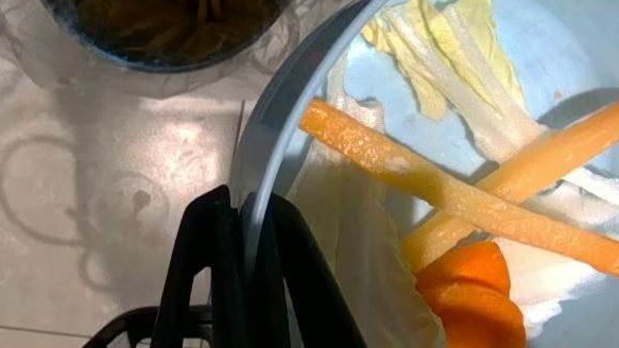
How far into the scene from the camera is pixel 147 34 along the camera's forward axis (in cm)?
52.7

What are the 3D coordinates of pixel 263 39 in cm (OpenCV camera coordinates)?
(-3.3, -9.1, 48.8)

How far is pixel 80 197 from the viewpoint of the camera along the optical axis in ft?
2.548

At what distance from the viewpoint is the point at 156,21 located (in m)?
0.561

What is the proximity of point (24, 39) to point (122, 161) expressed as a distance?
0.351m

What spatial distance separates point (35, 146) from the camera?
74.7 cm

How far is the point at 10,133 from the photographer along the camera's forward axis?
2.412 feet

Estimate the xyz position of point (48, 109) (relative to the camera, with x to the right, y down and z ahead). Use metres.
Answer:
(-0.287, -0.072, 0.737)

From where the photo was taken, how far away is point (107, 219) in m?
0.791

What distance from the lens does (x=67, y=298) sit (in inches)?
32.04

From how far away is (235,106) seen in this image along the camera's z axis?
30.91 inches

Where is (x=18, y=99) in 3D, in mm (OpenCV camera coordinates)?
(-318, -84, 727)

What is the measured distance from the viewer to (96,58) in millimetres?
463
